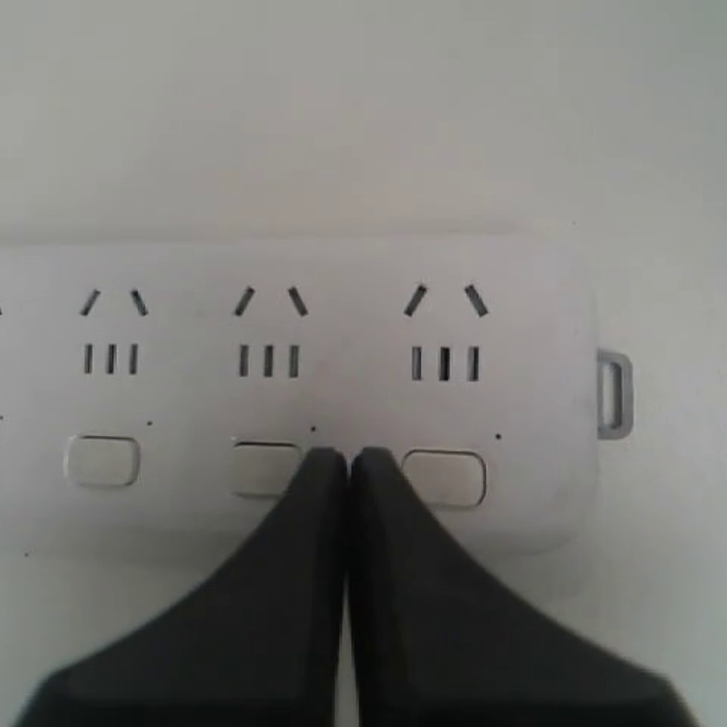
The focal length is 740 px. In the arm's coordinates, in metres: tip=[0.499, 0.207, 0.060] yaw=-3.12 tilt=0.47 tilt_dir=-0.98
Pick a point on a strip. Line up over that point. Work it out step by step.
Strip: pixel (220, 394)
Spot straight below the gripper: (413, 476)
Error right in the image ≈ -0.042 m
Error up in the image ≈ 0.020 m
Image right, in the arm's axes = (cos(yaw), sin(yaw)) = (cos(-3.12), sin(-3.12)) = (-1.000, -0.022)
Image up, in the arm's axes = (-sin(yaw), cos(yaw)) = (0.022, -1.000)
Move = error right * image right + error up * image up = -0.042 * (-1.000, -0.022) + 0.020 * (0.022, -1.000) = (0.042, -0.019) m
Target = tip + move = (0.499, 0.207) + (0.042, -0.019) = (0.541, 0.188) m
Length of the move = sqrt(0.042^2 + (-0.019)^2) = 0.046 m
Lined up already (within 0.02 m)? 0.046 >= 0.02, so no
